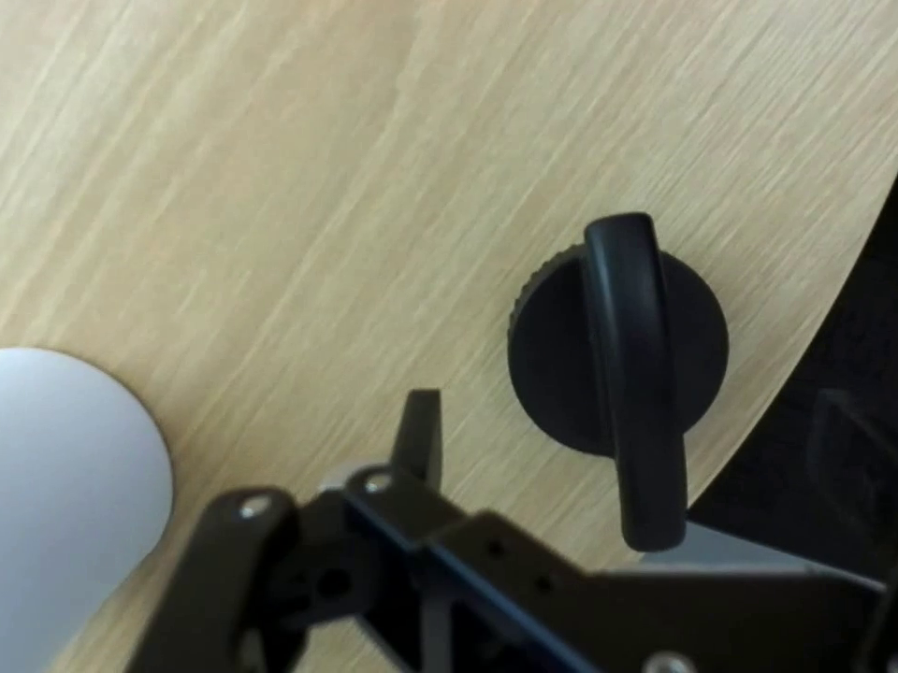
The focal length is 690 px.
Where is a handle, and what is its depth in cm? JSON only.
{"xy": [624, 272], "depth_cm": 16.3}
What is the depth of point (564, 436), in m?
0.21
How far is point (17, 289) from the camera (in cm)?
22.5
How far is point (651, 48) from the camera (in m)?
0.21
